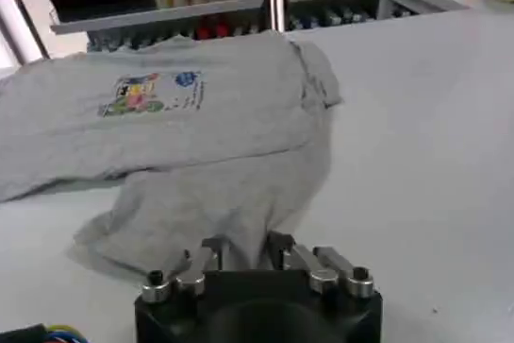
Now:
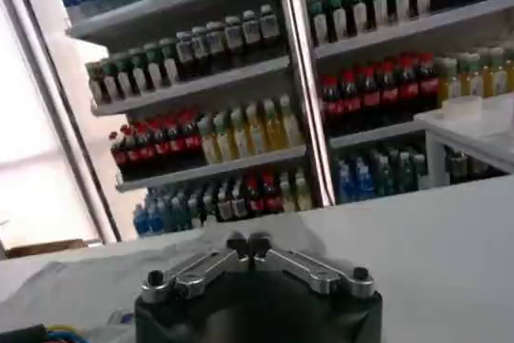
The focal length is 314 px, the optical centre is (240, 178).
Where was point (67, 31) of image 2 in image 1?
out of view
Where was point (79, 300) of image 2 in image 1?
[39, 99]
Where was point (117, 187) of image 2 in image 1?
[52, 27]
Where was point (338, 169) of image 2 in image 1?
[292, 27]
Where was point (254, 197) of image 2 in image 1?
hidden
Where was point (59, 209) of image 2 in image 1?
out of view
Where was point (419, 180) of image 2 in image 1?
hidden
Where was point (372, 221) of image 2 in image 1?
[316, 42]
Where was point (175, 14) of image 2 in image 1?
out of view
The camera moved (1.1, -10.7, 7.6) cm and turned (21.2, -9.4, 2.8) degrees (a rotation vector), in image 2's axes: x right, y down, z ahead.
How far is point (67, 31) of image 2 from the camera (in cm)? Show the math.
Match in image 1: out of view, so can't triangulate
Depth: about 138.8 cm
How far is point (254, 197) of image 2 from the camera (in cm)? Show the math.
Match in image 1: hidden, so can't triangulate
Depth: about 138.0 cm
